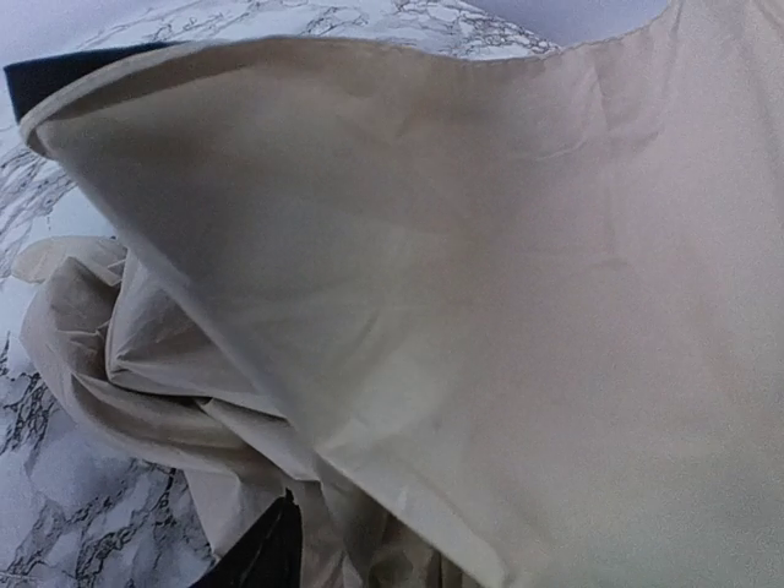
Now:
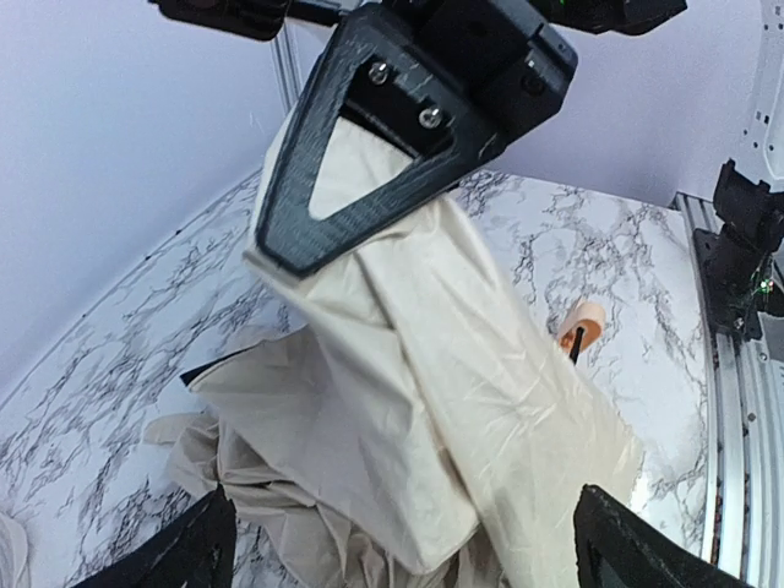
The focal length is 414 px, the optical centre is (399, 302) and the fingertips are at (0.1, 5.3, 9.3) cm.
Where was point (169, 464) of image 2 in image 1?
[26, 323]
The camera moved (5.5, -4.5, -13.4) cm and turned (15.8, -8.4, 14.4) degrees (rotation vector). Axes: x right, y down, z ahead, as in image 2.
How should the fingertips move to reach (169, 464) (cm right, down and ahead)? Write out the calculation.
In image 1: (26, 323)
Lens distortion: too large to triangulate
Estimated depth: about 27.4 cm
Right of the camera: about -18.1 cm
Down from the camera: about 12.8 cm
Offset = (right, down, depth) - fingertips = (-18.1, 12.8, 27.4) - (0.1, 5.3, 9.3) = (-18.2, 7.5, 18.1) cm
Between the fingers? no
